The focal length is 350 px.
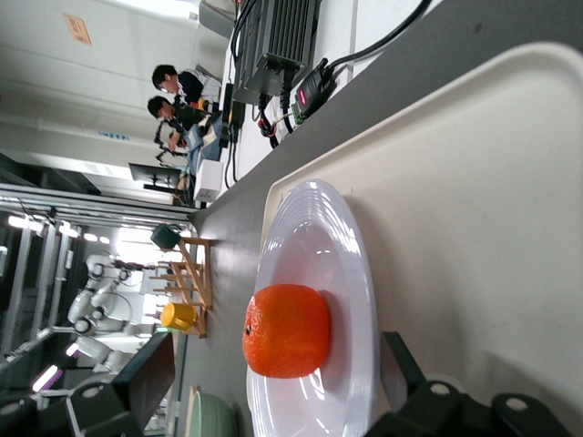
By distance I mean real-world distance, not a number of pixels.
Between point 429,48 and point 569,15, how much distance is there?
0.273 ft

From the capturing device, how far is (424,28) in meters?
0.213

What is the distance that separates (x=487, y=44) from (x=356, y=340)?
0.506ft

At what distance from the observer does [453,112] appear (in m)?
0.174

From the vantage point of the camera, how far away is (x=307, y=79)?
0.381m

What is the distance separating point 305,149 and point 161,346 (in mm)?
285

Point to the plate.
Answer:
(314,228)

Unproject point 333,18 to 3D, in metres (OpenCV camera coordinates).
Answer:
(0.043, -0.221, 0.384)

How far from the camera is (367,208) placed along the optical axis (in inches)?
9.48

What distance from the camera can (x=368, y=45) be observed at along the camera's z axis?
0.302m

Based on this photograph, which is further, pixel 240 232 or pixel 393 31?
pixel 240 232

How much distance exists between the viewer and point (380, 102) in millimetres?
252

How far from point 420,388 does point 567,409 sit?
4.9 cm

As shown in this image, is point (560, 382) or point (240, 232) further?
point (240, 232)

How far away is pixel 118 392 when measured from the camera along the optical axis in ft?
0.373

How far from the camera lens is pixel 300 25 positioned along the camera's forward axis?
0.424m

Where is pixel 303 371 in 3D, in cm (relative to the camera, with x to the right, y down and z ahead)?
(0.7, 11.0, 25.4)

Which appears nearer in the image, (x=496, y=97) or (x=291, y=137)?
(x=496, y=97)
